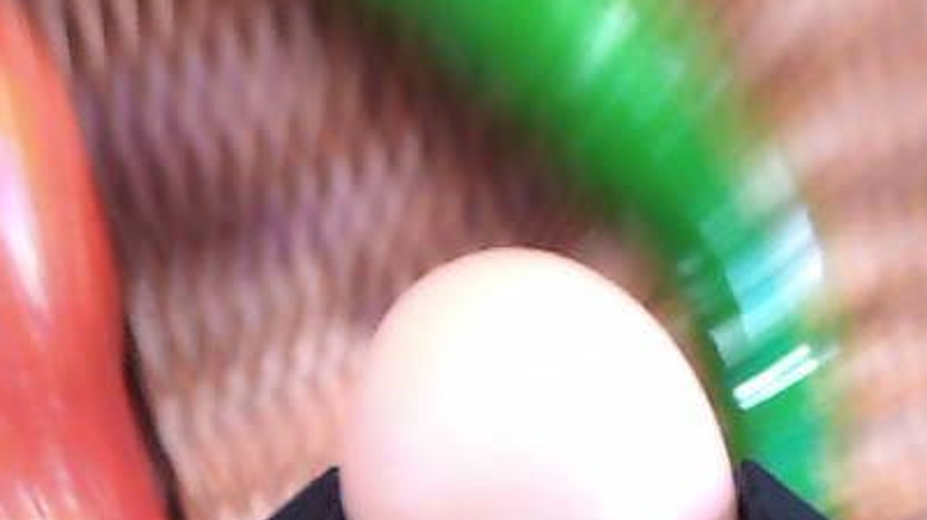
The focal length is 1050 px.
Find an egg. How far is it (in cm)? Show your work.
Pixel: (537, 465)
Endpoints: (347, 516), (733, 516)
Size in the image = 733 - 347 = 386 px
Physical size ≈ 4.1 cm
Distance from the camera = focal length × physical size / size in the image = 1050 × 4.1 / 386 = 11.2 cm
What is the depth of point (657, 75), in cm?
14.4
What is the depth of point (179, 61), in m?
0.15
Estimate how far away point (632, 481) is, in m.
0.11
